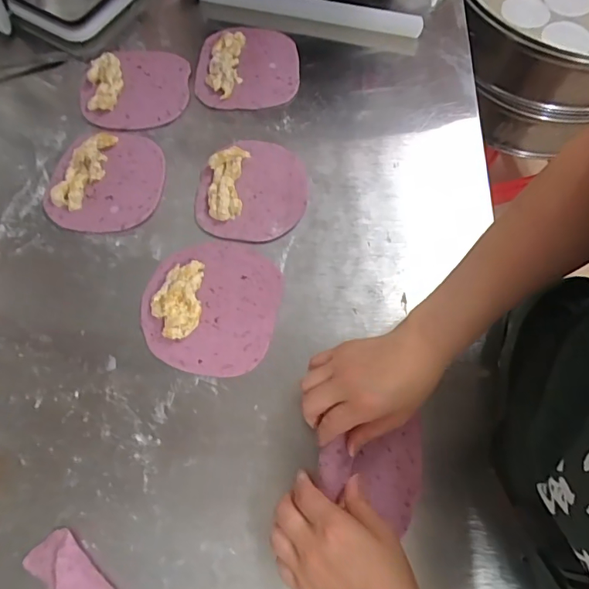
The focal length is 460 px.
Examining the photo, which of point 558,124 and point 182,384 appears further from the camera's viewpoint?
point 558,124

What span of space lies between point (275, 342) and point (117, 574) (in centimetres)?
24.9

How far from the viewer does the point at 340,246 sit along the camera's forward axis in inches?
20.81

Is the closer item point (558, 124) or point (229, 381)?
point (229, 381)

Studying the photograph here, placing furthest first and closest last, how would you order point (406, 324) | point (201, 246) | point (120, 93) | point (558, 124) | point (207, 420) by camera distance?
point (558, 124)
point (120, 93)
point (201, 246)
point (207, 420)
point (406, 324)

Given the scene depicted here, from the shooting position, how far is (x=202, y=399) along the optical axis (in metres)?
0.46

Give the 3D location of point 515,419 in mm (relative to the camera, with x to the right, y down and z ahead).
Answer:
(173, 98, 361)

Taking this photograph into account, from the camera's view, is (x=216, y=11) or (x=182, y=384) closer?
(x=182, y=384)

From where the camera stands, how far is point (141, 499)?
42.6 centimetres

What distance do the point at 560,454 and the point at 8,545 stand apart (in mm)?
453

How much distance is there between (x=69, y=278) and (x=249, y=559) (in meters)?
0.34

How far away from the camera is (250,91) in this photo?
60.3 cm

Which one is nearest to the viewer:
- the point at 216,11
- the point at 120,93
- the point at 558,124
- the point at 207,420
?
the point at 207,420

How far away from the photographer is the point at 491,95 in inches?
34.86

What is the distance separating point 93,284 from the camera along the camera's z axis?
50.7 centimetres

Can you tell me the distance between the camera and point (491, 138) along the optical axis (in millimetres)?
982

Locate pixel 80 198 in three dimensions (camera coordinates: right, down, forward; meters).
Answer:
(-0.246, -0.111, 0.531)

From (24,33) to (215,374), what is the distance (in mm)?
572

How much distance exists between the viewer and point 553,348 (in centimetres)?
37.1

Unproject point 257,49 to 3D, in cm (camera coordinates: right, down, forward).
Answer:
(-5.1, -33.3, 62.6)

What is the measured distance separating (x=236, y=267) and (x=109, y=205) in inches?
6.68

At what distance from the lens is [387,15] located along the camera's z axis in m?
0.63

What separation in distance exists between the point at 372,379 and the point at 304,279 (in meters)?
0.16
